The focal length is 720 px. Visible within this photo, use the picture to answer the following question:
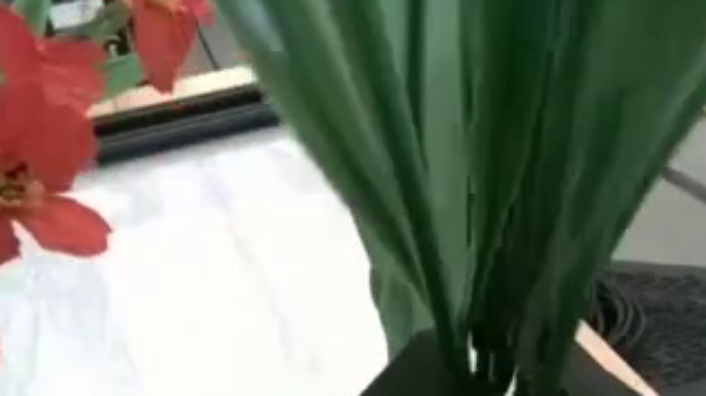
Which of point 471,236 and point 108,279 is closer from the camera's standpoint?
point 471,236

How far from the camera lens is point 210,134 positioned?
664 millimetres

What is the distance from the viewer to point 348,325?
1.417 feet

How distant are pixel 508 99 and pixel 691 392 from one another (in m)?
0.703

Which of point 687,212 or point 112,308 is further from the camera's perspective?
point 687,212

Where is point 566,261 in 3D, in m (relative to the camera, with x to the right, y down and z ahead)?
(0.024, 0.007, 0.079)

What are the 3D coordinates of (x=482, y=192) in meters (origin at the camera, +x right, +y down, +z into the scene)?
(0.015, -0.001, 0.082)

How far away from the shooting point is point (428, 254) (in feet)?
0.268

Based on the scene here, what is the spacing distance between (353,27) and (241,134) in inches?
23.76

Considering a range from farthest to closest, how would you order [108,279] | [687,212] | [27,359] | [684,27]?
[687,212] > [108,279] > [27,359] > [684,27]

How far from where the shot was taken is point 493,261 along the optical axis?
83 millimetres

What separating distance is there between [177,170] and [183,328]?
208mm

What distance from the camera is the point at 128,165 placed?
0.638 m

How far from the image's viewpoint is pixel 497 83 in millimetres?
78

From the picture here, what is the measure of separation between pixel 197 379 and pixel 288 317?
67mm

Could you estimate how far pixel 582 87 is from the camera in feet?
0.243

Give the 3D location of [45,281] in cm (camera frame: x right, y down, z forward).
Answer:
(-20.5, 5.7, 50.3)

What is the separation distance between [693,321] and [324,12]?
80.1 centimetres

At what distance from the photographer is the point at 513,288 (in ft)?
0.272

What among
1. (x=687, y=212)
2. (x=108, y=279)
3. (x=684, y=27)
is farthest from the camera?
(x=687, y=212)

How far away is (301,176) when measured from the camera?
594 millimetres

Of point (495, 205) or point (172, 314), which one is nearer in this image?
point (495, 205)

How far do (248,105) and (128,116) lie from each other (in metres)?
0.109
